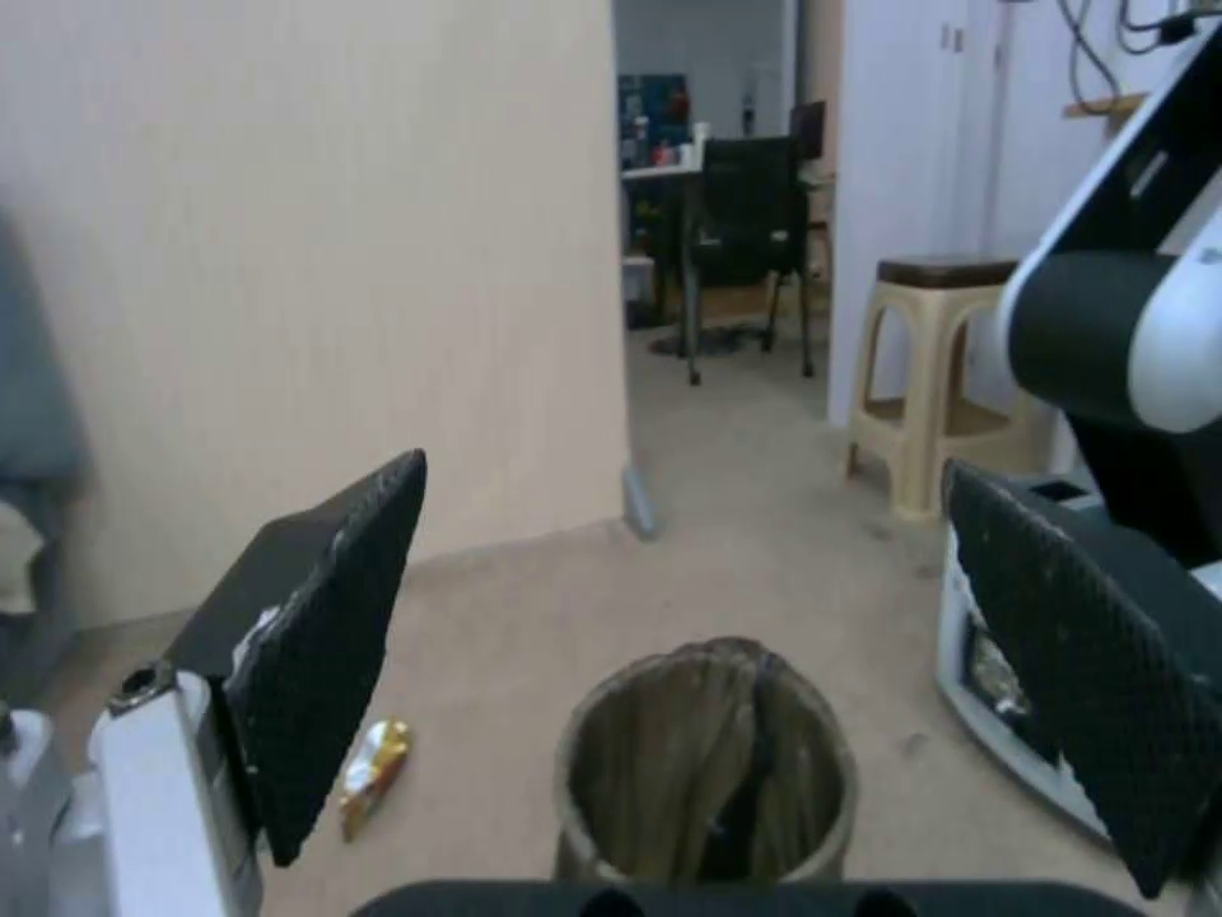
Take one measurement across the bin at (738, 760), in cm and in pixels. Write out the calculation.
Real span: about 25.1 cm
Endpoints: (556, 760), (854, 760)
Span in pixels = 854 - 556 = 298 px
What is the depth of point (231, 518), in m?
1.352
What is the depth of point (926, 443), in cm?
149.4
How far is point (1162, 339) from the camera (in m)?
0.648
